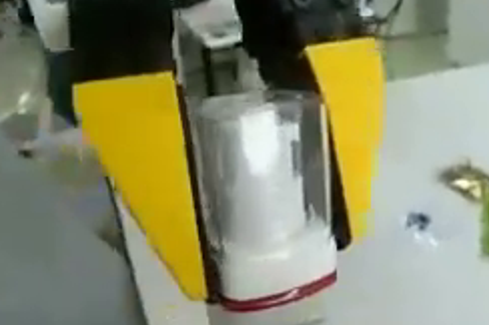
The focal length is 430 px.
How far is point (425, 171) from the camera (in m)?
0.46
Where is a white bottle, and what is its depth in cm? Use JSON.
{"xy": [259, 141], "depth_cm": 8.1}
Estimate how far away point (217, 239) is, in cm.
8.5
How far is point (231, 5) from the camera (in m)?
0.74
